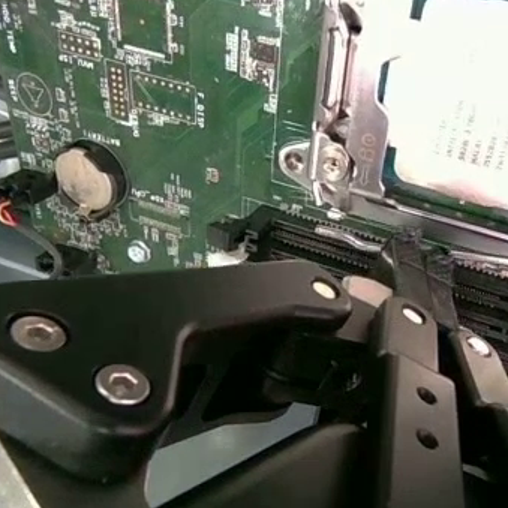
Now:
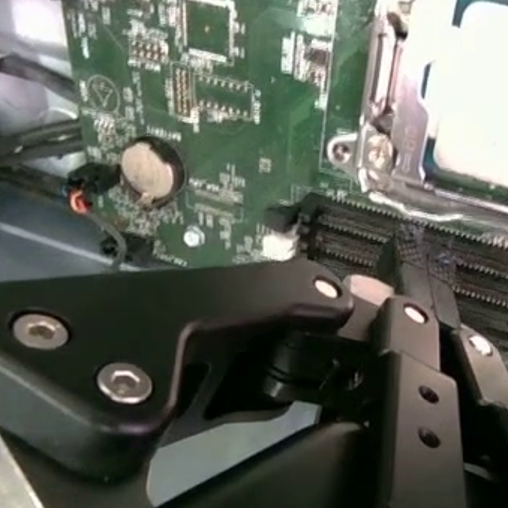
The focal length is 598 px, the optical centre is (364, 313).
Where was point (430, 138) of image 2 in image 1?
[390, 147]
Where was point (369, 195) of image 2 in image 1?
[325, 210]
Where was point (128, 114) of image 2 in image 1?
[62, 116]
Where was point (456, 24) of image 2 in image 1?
[415, 17]
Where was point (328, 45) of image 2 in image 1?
[276, 41]
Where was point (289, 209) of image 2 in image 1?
[238, 223]
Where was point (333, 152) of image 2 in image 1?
[285, 161]
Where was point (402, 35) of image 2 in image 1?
[356, 29]
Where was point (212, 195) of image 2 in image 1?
[156, 207]
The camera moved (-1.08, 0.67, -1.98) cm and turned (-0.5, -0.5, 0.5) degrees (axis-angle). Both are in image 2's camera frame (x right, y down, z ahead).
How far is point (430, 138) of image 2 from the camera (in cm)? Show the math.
Match in image 1: (390, 147)
Lens distortion: small
Without the rotation = (390, 147) rotated by (0.5, 0.5, -0.5) degrees = (394, 141)
Disparity in x = 394 - 430 = -36 px
Pixels from centre = 394 - 364 = 30 px
Depth = (focal length × move right - pixels from centre × move ahead) / disparity = (598 × (-1.08) - 30 × (-1.98)) / (-36) = (-645.84 - (-59.4)) / (-36) = -586.44 / (-36) = 16.3 cm
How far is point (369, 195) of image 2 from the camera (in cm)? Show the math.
Match in image 1: (325, 210)
Lens distortion: small
Without the rotation = (325, 210) rotated by (0.5, 0.5, -0.5) degrees = (329, 205)
Disparity in x = 329 - 369 = -40 px
Pixels from centre = 329 - 364 = -35 px
Depth = (focal length × move right - pixels from centre × move ahead) / disparity = (598 × (-1.08) - (-35) × (-1.98)) / (-40) = (-645.84 - 69.3) / (-40) = -715.14 / (-40) = 17.9 cm
